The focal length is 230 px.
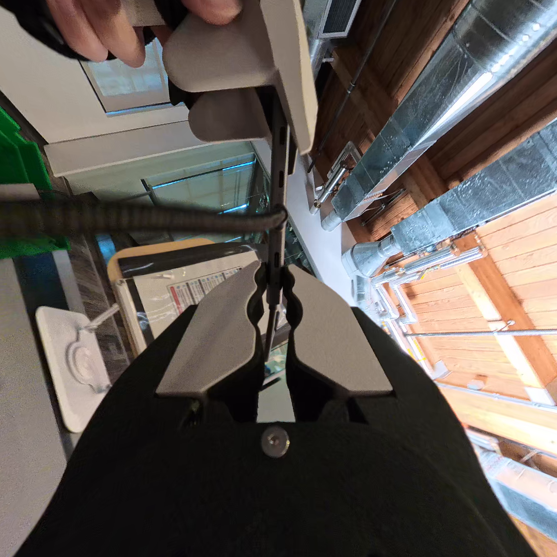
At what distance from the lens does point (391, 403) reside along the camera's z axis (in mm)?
61

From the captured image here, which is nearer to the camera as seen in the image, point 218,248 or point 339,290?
point 218,248

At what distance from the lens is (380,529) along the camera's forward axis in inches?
1.54

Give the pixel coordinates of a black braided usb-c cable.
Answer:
[135,216]

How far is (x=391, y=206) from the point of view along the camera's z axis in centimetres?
295.5

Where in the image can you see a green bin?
[18,180]

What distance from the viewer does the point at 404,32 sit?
2.11 metres

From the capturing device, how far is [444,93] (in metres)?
1.43

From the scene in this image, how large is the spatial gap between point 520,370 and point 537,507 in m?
0.97

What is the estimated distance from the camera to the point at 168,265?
49.4 centimetres

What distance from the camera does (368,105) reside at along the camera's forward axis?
235.4 centimetres

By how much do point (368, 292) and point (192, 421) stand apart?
121.41 inches

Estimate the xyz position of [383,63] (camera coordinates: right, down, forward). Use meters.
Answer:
(1.071, -2.181, 2.373)

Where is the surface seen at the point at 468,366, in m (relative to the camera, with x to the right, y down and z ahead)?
(2.289, 1.058, 2.809)

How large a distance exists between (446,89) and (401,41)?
130.1 cm

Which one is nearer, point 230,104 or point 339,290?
point 230,104

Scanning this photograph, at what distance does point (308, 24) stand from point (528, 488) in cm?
426.5

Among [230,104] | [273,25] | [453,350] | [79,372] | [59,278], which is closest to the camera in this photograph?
[273,25]

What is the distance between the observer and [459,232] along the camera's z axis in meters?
1.84
